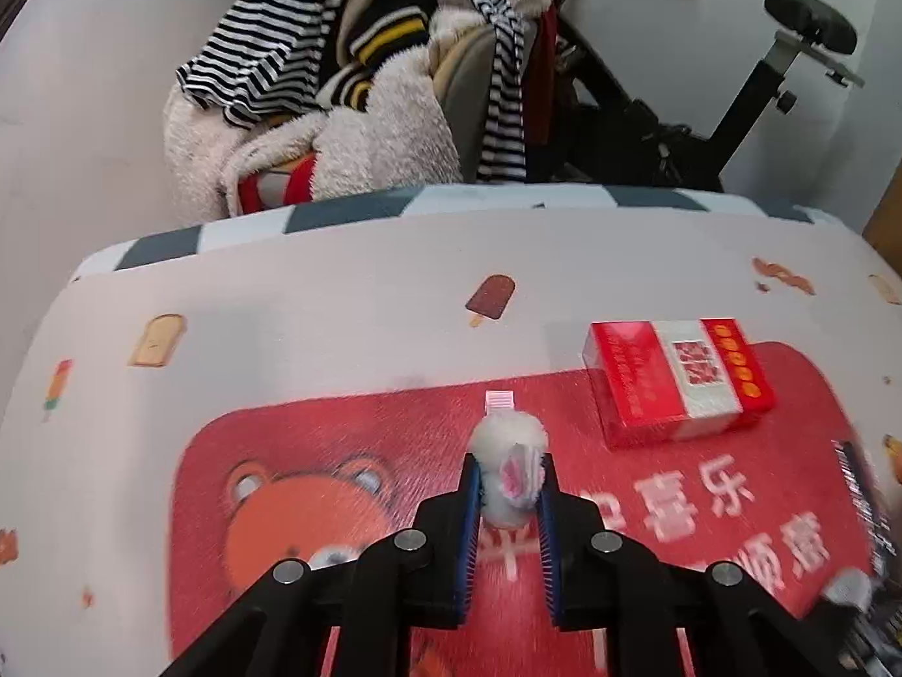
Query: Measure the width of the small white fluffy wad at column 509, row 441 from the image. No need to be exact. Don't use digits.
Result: Two centimetres
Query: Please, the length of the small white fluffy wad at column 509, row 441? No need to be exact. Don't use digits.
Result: Three centimetres
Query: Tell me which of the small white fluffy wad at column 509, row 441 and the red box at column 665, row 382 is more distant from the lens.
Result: The red box
